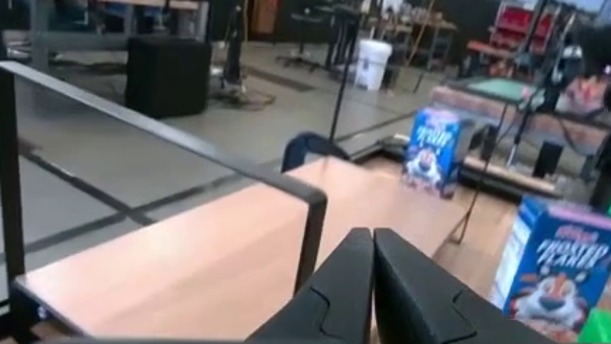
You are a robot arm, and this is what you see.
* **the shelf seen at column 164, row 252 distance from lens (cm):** 35.0
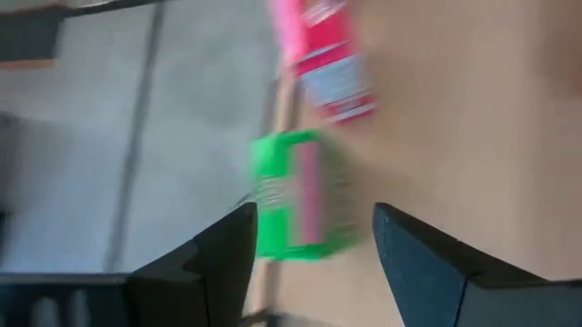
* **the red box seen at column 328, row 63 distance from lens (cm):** 16.8
